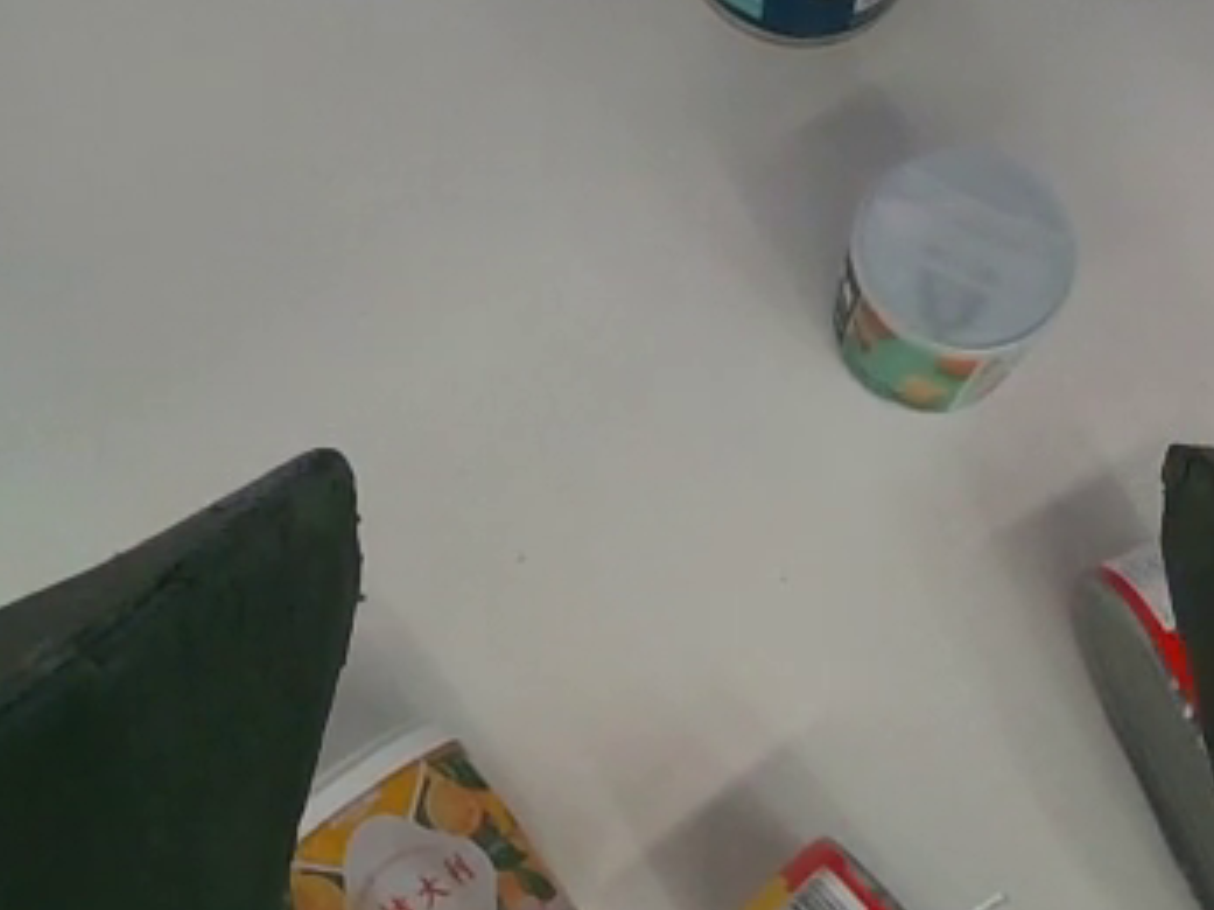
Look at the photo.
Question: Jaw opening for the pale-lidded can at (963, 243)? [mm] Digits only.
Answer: 64

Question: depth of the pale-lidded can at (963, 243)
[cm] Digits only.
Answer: 40.9

